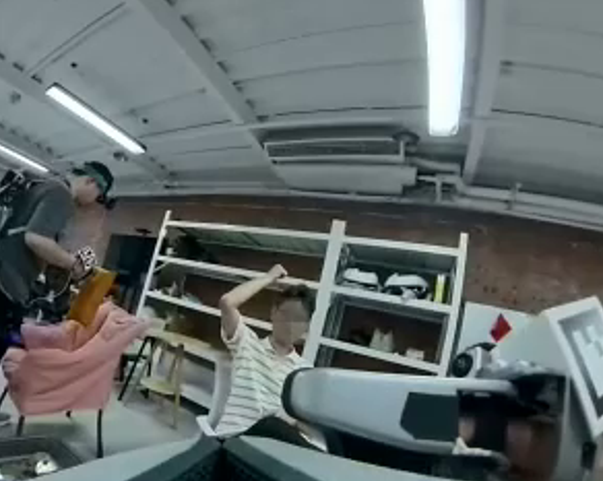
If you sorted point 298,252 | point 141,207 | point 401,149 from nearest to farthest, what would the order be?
point 401,149, point 298,252, point 141,207

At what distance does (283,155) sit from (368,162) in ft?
2.64

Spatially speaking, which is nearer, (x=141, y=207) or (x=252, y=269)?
(x=252, y=269)

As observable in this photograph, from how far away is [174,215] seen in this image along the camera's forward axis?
433.8 centimetres

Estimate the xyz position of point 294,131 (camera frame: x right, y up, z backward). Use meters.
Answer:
(-0.047, 1.096, -3.131)

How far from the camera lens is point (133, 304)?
355.8 centimetres

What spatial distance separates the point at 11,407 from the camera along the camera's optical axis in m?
1.26

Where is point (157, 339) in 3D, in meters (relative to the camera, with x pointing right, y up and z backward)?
(-1.367, -0.957, -2.683)

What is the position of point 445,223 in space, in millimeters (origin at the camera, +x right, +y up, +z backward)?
(1462, 185, -3214)

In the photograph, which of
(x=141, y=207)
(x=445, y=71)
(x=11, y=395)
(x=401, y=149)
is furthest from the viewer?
(x=141, y=207)

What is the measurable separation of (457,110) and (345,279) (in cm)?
150.8

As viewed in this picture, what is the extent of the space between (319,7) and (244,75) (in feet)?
3.00

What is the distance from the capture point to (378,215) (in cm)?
343.7

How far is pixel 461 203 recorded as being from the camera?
9.820 ft

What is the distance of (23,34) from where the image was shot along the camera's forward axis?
1.89 metres

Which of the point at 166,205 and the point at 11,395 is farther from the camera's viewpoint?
the point at 166,205

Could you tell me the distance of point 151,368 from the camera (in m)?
2.65

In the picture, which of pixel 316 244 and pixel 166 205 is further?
pixel 166 205

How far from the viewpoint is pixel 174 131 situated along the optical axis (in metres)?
3.44

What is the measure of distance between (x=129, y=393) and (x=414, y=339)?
278.1cm

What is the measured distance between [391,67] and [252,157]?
6.762ft

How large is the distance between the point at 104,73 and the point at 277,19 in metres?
1.82

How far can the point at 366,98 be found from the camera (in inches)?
101.69
